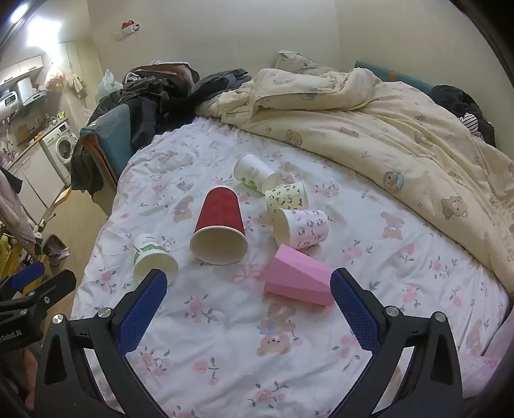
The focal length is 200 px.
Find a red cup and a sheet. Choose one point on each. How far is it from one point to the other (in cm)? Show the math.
Red cup: pixel (218, 241), depth ≈ 28.8 cm
Sheet: pixel (204, 359), depth ≈ 20.2 cm
Difference in the image plane ≈ 14.9 cm
Depth difference = 28.8 - 20.2 = 8.6 cm
Straight-line distance = sqrt(difference in the image plane^2 + depth difference^2) = sqrt(14.9^2 + 8.6^2) = 17.2 cm
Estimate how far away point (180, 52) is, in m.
1.101
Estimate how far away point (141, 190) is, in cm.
47.3
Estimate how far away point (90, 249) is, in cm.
100.3
